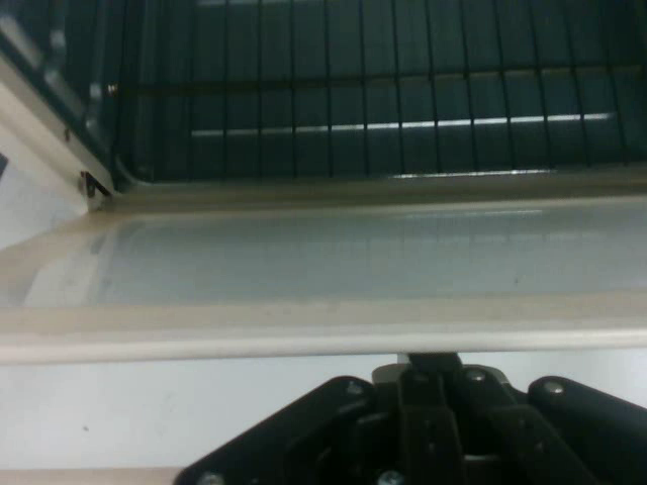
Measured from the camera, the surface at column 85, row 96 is 35.4 cm away.
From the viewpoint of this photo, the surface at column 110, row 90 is 38.8 cm away.
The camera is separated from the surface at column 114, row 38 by 39.7 cm.
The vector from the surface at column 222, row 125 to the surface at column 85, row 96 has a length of 10.3 cm.
